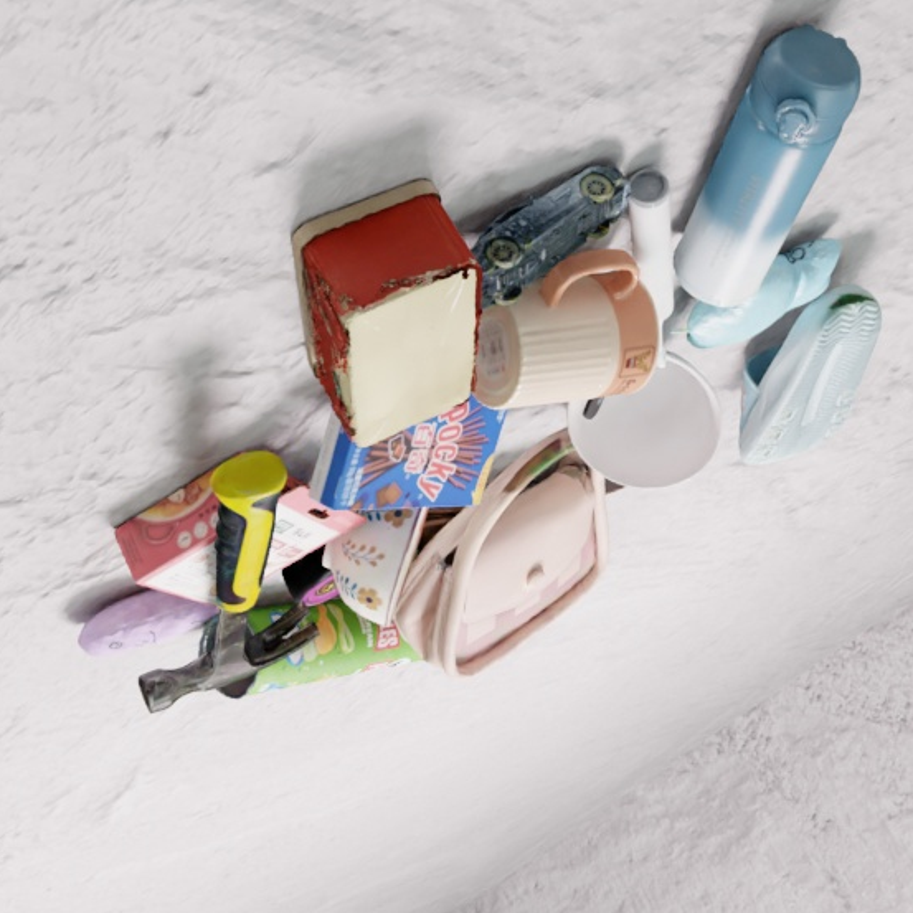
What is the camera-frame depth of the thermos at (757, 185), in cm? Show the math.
Edge pixels: (828, 33), (705, 303)
Real size parallel to the image plane ≈ 18.4 cm
Apparent size = sqrt((828 - 705)^2 + (303 - 33)^2) = 297 px
Focal length ≈ 1510 px
Depth = focal length * real size / apparent size = 1510 * 18.4 / 297 = 93.5 cm
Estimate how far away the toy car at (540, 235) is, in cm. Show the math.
Edge pixels: (481, 280), (625, 179)
Real size parallel to the image plane ≈ 10.4 cm
Apparent size = sqrt((625 - 481)^2 + (280 - 179)^2) = 176 px
Depth = focal length * real size / apparent size = 1510 * 10.4 / 176 = 89.2 cm
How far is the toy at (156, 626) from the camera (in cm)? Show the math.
Edge pixels: (78, 635), (215, 607)
Real size parallel to the image plane ≈ 10.1 cm
Apparent size = sqrt((215 - 78)^2 + (635 - 607)^2) = 140 px
Depth = focal length * real size / apparent size = 1510 * 10.1 / 140 = 108.9 cm
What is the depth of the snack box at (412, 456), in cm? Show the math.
Edge pixels: (316, 460), (496, 449)
Real size parallel to the image plane ≈ 12.1 cm
Apparent size = sqrt((496 - 316)^2 + (460 - 449)^2) = 180 px
Depth = focal length * real size / apparent size = 1510 * 12.1 / 180 = 101.5 cm
